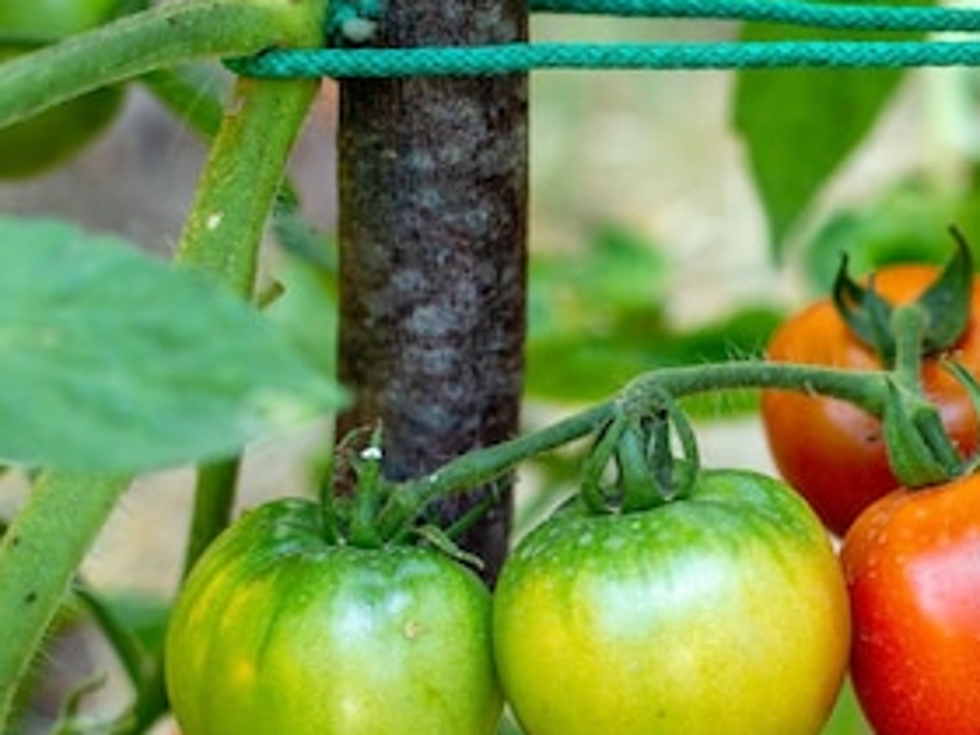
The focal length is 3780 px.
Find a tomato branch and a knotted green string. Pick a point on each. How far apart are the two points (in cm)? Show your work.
Tomato branch: at (628, 404), depth ≈ 64.1 cm
Knotted green string: at (694, 57), depth ≈ 67.1 cm
Difference across the image ≈ 6.3 cm
Depth difference = 67.1 - 64.1 = 3.0 cm
Distance = sqrt(difference across the image^2 + depth difference^2) = sqrt(6.3^2 + 3.0^2) = 7.0 cm
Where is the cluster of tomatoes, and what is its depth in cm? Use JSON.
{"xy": [663, 610], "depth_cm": 62.3}
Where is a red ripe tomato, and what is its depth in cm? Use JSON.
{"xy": [964, 635], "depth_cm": 64.4}
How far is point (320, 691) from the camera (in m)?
0.62
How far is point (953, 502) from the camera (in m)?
0.66
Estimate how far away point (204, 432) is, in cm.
52.0
